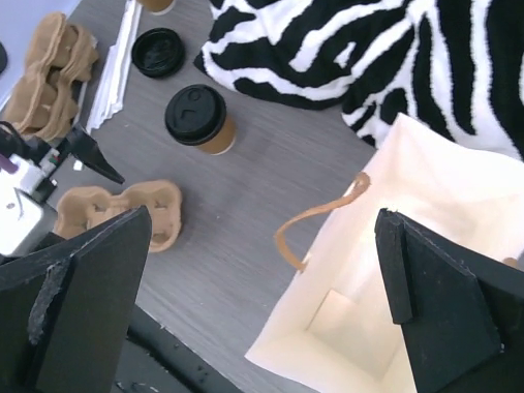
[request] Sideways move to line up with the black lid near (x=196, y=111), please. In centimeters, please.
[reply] left: 9.7 centimeters
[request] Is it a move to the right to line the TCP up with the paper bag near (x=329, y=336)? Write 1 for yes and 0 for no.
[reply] 1
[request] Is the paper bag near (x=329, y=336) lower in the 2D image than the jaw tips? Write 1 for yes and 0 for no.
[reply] 1
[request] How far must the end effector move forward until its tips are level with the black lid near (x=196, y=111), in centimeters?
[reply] 32.8 centimeters
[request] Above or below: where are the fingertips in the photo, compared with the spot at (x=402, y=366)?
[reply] above
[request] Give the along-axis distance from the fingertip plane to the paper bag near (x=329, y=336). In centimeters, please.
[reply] 8.8 centimeters
